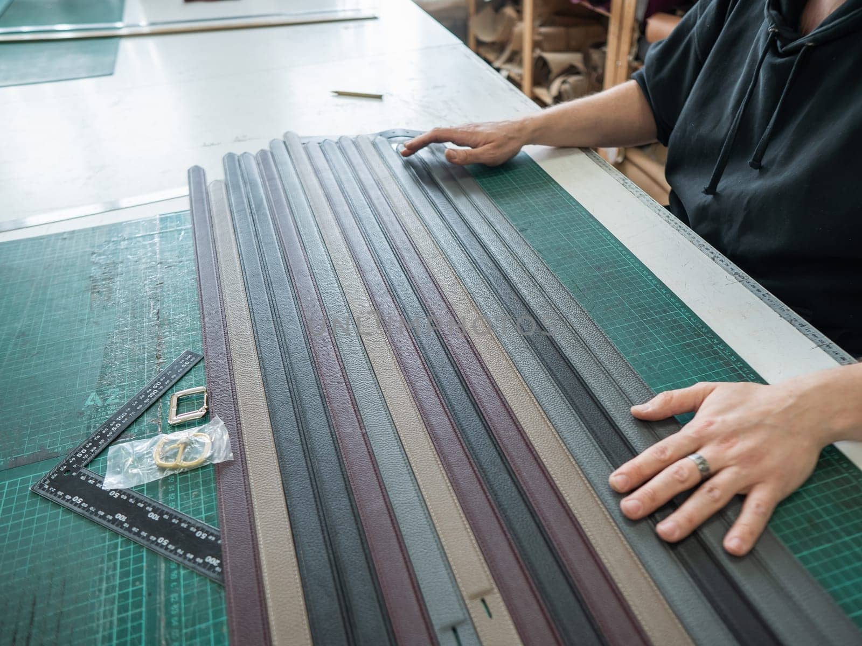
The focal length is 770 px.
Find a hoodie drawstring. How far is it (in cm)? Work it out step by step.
Pixel: (738, 120)
Edge pixels: (707, 194), (774, 28)
Span in the image = sqrt((774 - 707)**2 + (194 - 28)**2) = 179 px
Actual span ~ 25.5 cm
Depth = focal length * actual span / span in the image = 770 * 25.5 / 179 = 109.7 cm
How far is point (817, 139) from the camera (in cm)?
98.7
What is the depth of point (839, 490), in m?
0.79
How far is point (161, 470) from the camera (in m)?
0.83
